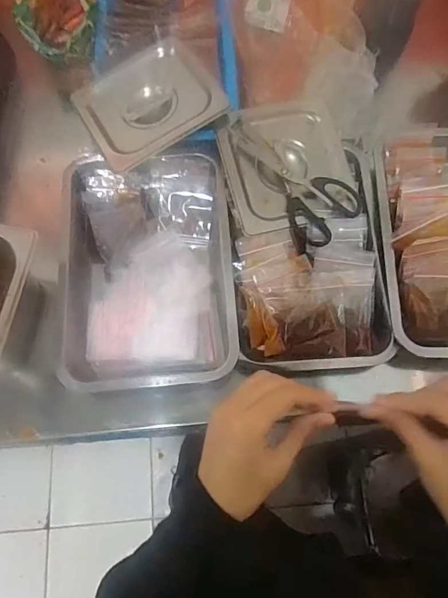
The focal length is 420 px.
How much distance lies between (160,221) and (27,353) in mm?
239

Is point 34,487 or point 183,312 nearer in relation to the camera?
point 183,312

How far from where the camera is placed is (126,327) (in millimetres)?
522

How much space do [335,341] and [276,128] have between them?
28.7cm

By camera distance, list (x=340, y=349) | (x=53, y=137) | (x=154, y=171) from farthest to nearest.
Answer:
(x=53, y=137) → (x=154, y=171) → (x=340, y=349)

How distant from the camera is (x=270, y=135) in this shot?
554mm

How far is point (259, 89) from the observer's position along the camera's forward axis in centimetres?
62.4

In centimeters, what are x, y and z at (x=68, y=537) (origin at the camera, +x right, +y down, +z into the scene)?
(-45.1, 69.0, 121.4)

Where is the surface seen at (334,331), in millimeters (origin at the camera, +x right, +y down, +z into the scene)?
(131, 39, 497)

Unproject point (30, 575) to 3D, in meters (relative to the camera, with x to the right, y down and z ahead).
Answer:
(-0.541, 0.772, 1.172)

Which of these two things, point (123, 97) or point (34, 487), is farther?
point (34, 487)

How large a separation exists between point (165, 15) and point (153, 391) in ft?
1.747

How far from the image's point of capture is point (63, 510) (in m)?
1.240

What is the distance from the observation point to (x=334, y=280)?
0.506 m

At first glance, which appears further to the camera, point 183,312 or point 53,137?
point 53,137

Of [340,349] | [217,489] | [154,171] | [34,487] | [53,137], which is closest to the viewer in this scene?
[217,489]

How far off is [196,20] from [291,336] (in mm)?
472

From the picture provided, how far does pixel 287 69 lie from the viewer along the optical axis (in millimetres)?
615

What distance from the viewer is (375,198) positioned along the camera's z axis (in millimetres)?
541

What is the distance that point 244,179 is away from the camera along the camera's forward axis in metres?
0.537

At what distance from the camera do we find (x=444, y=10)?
65.8 centimetres

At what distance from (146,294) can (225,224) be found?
0.440ft

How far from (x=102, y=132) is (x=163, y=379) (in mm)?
328
